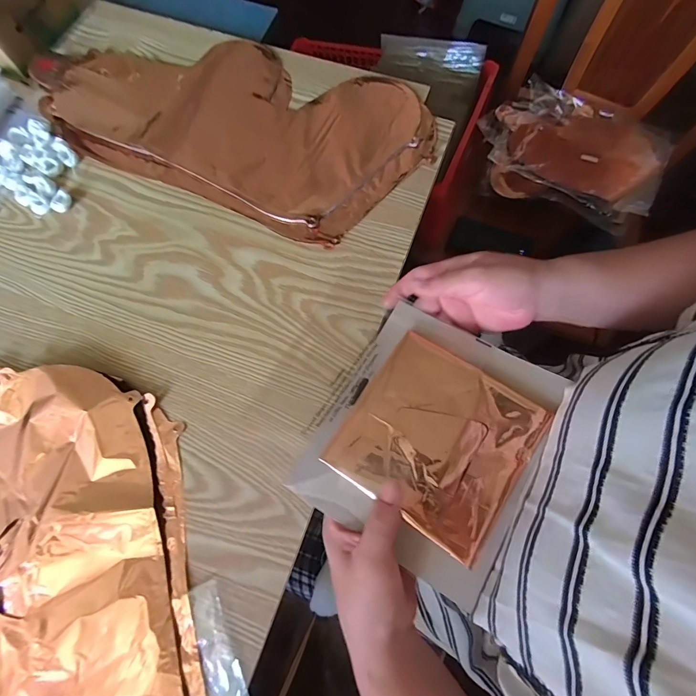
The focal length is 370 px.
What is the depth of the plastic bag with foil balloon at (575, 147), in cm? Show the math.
Endpoints: (479, 119), (654, 198)
Actual span ≈ 37.9 cm
Span in pixels = √((654 - 479)² + (198 - 119)²) = 192 px
Distance = focal length × actual span / span in pixels = 370 × 37.9 / 192 = 73.0 cm
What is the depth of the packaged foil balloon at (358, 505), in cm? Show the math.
Endpoints: (455, 326), (329, 616)
Actual span ≈ 25.9 cm
Span in pixels = √((455 - 329)² + (616 - 326)²) = 316 px
Distance = focal length × actual span / span in pixels = 370 × 25.9 / 316 = 30.3 cm
